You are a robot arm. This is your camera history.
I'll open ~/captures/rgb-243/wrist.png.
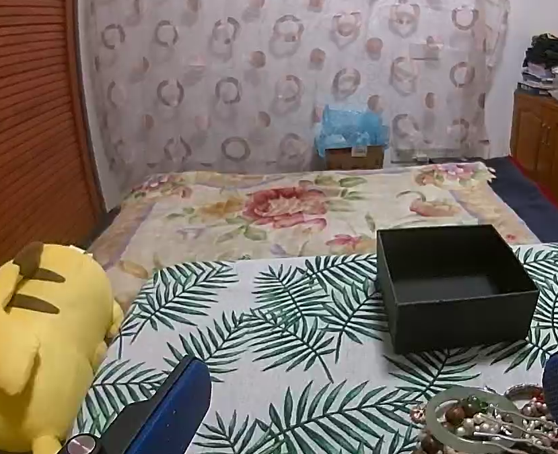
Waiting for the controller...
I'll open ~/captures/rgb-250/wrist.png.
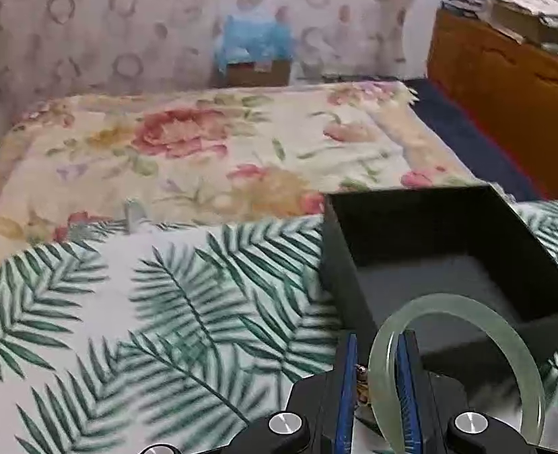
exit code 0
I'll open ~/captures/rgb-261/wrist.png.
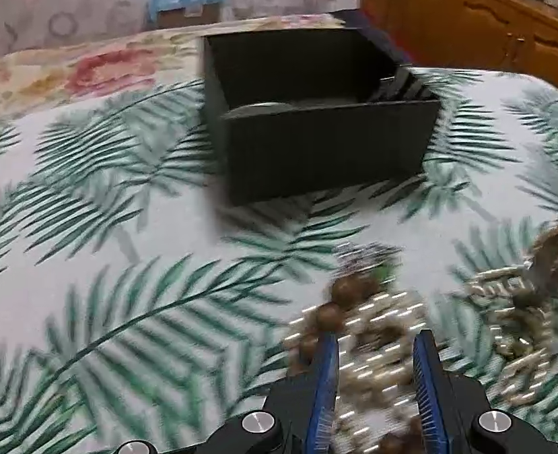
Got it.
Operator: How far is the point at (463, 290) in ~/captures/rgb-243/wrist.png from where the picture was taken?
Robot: Roughly 39.7 centimeters from the viewpoint.
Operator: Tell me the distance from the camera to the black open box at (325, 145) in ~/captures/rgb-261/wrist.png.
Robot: Around 21.7 centimeters.
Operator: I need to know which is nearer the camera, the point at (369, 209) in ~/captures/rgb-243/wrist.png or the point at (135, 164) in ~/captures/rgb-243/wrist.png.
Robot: The nearer one is the point at (369, 209) in ~/captures/rgb-243/wrist.png.
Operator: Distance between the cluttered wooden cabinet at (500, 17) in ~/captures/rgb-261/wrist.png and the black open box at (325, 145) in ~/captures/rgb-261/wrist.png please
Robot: It comes to 151.0 centimeters.
